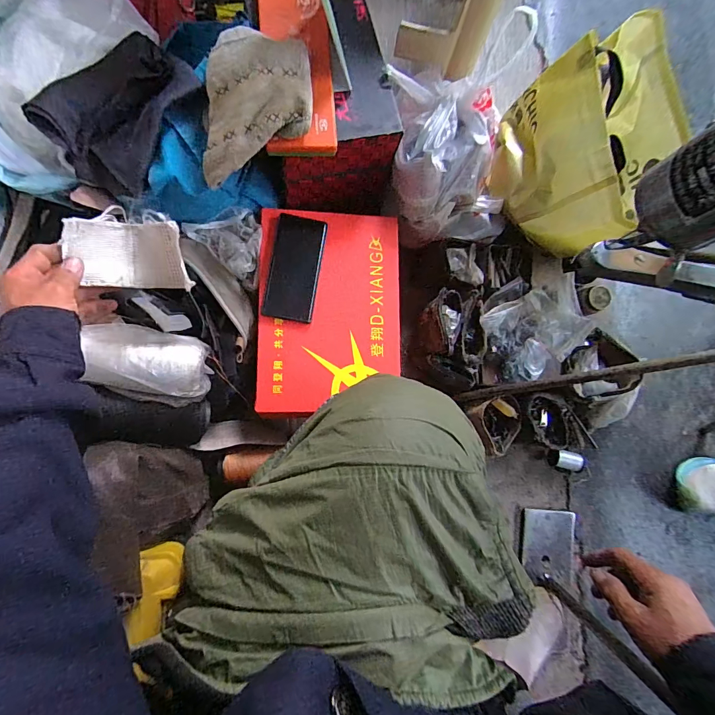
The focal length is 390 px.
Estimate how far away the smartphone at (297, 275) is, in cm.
59.4
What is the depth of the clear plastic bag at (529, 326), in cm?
66.7
